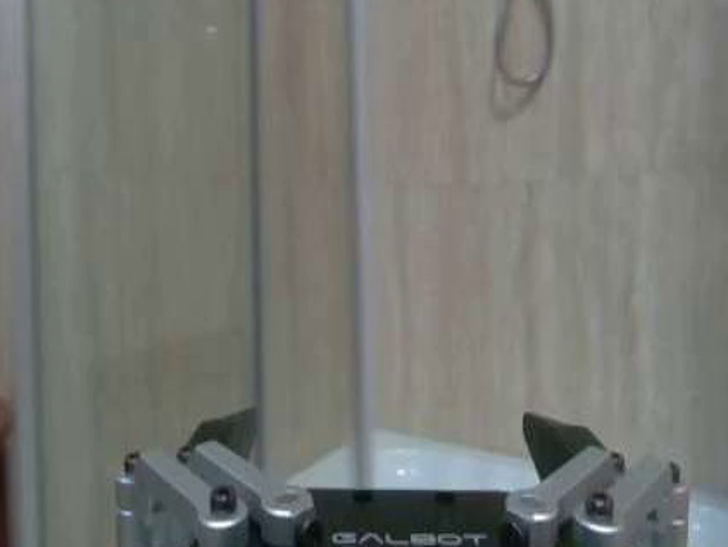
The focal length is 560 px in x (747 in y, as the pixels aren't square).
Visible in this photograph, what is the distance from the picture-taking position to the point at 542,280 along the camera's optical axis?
1.20m

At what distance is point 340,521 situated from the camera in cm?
13.9

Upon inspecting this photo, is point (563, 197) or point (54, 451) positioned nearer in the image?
point (54, 451)

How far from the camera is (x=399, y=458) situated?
1.32 meters

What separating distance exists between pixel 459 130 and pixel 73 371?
0.88m

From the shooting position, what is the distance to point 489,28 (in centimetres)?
123.4

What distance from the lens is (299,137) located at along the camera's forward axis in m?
1.17

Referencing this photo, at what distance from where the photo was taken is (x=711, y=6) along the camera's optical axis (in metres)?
1.03

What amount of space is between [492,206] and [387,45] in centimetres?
39.4

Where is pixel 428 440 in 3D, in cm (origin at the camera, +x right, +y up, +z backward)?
(15.6, -29.3, -134.3)

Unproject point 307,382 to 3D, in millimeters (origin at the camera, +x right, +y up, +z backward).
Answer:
(-117, -171, -1212)

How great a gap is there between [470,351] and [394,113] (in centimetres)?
45.8

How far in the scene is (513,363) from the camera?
123.9cm

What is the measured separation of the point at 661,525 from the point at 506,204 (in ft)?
3.67

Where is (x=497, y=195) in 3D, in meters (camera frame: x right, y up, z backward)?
(0.298, 0.132, -1.240)

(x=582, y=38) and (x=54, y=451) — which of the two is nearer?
(x=54, y=451)

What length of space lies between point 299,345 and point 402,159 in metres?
0.42

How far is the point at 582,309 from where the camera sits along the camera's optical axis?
116.5cm

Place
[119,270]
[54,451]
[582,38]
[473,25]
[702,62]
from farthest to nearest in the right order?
[473,25]
[582,38]
[702,62]
[54,451]
[119,270]

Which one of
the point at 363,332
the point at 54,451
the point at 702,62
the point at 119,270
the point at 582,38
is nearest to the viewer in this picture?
the point at 119,270

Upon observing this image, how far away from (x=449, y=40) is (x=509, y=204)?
318 millimetres

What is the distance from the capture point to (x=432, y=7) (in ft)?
4.25

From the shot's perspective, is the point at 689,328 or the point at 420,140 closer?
the point at 689,328
